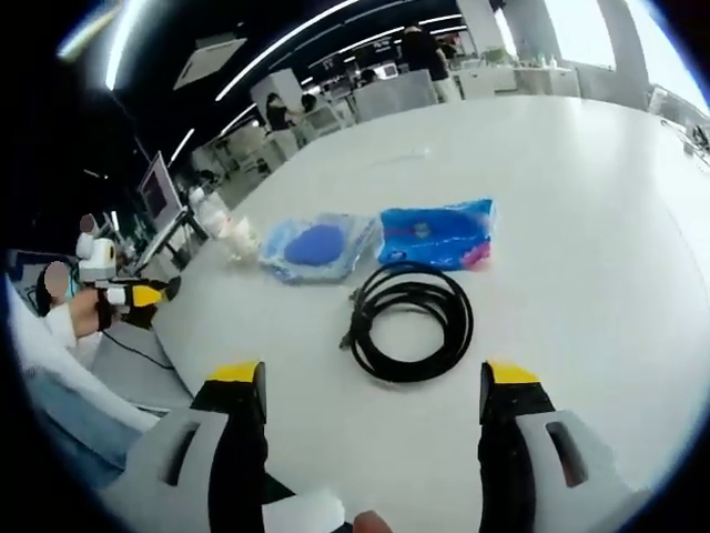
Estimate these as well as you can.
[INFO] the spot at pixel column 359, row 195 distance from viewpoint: 43 centimetres
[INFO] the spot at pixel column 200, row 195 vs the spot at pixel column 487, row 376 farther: The spot at pixel column 200, row 195
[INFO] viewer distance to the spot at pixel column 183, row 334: 35 centimetres
